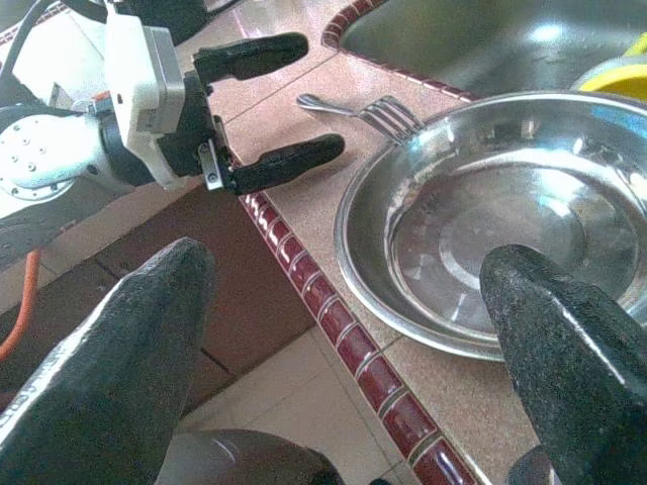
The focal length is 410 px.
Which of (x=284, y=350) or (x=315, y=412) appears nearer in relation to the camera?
(x=315, y=412)

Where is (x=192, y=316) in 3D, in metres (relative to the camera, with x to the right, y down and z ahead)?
(-0.027, 0.016, 0.083)

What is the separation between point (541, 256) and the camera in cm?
8.5

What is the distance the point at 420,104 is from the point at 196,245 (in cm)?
23.4

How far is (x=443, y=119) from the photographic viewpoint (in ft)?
0.704

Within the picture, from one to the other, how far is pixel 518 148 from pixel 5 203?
28.3 cm

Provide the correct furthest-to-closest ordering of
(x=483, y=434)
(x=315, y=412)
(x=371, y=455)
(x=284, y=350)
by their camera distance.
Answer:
(x=284, y=350) → (x=315, y=412) → (x=371, y=455) → (x=483, y=434)

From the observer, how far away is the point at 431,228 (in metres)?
0.206

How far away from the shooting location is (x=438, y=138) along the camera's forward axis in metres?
0.216

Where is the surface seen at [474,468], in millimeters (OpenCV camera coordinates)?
(50, 77, 134)

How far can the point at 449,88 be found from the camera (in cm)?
28.4

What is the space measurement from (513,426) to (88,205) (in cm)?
25.7

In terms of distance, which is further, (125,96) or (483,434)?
(125,96)

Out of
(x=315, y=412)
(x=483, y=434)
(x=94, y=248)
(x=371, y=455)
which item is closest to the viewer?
(x=483, y=434)

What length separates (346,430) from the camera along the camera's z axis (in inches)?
34.22

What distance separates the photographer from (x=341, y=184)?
0.258 meters

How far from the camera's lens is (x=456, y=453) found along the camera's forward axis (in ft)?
0.454

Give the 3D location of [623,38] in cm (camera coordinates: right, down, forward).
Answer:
(34.1, -22.5, 46.0)

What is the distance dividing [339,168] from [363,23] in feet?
0.939

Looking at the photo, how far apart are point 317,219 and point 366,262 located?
6.8 cm

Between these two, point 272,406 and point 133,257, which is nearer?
point 133,257

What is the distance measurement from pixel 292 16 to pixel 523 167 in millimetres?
429

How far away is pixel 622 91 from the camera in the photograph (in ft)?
1.025
